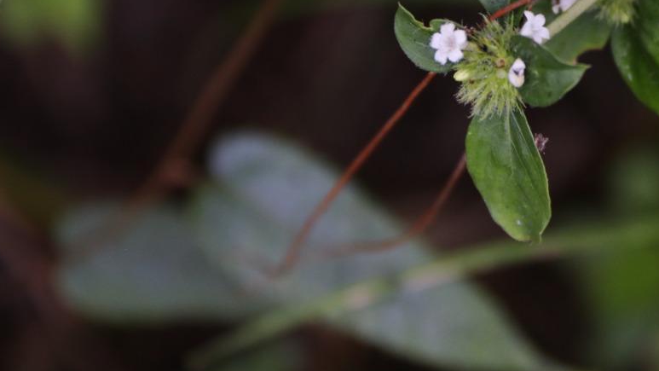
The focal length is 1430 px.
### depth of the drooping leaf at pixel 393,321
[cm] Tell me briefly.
Roughly 34.1 centimeters from the viewpoint.

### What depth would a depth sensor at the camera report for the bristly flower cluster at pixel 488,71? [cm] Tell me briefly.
Somewhere near 23.6 centimeters.

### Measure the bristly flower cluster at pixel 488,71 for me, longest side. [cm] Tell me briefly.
Somewhere around 1.6 centimeters.

